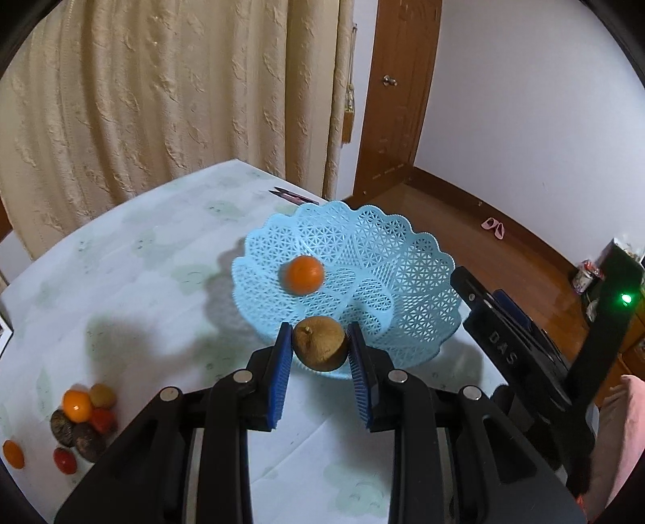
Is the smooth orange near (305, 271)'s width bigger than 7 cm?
No.
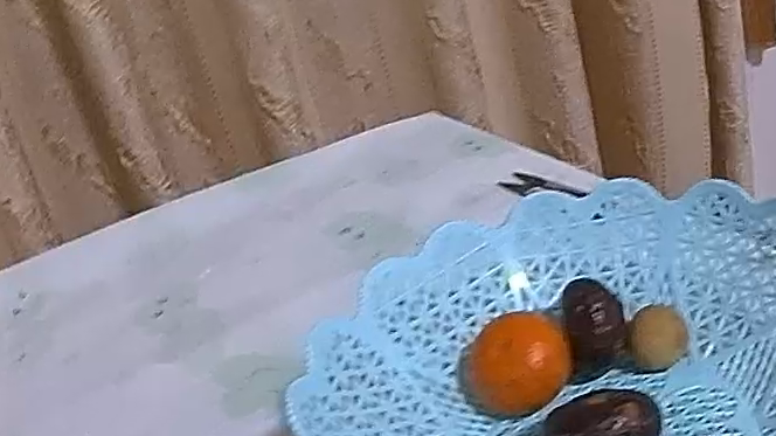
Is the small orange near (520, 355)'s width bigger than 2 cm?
Yes.
